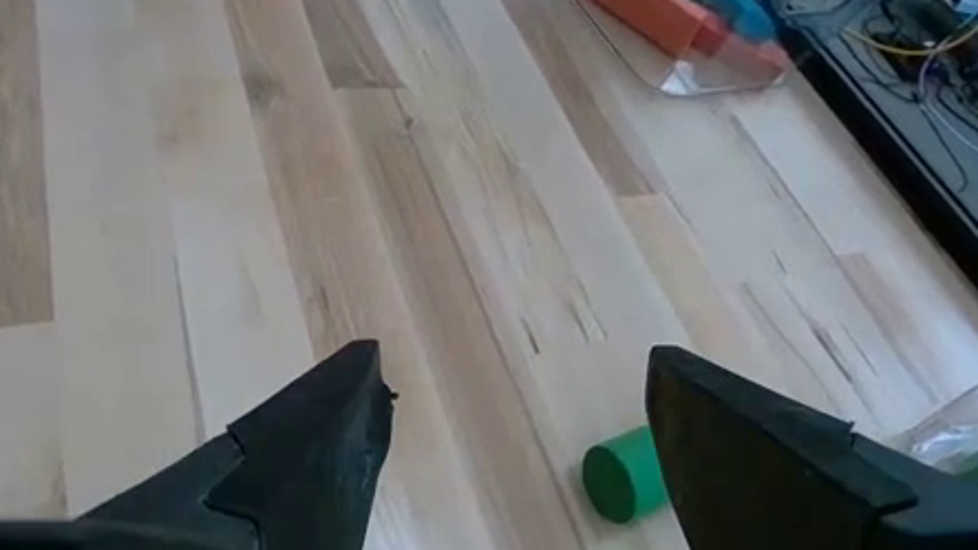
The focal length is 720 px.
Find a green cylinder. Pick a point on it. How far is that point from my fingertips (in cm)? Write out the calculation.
Where the fingertips would meet: pixel (525, 371), depth ≈ 10.9 cm
Green cylinder: pixel (623, 478), depth ≈ 25.6 cm
Ahead = object depth − fingertip depth = 25.6 − 10.9 = 14.7 cm
Right of the fingertips ≈ 4.9 cm
Down from the fingertips ≈ 6.4 cm
Total distance = √(ahead² + right² + down²) = √(14.7² + 4.9² + 6.4²) = 16.8 cm
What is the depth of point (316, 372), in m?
0.095
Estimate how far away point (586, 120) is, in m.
0.413
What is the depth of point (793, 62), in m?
0.527
